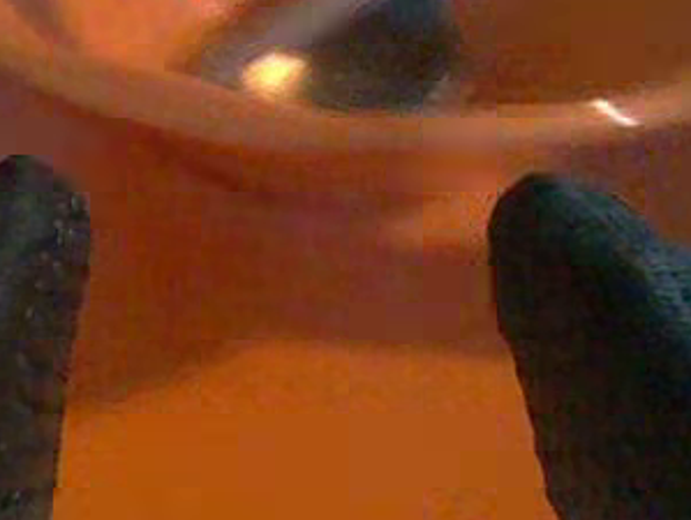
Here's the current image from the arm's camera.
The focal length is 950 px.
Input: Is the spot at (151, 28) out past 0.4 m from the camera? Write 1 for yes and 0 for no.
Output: 0
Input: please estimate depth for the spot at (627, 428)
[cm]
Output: Roughly 7.9 cm.
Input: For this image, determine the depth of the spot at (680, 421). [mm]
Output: Roughly 72 mm.
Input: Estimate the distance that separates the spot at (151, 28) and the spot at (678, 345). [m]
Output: Roughly 0.177 m.
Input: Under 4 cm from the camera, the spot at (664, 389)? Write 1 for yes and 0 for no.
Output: 0
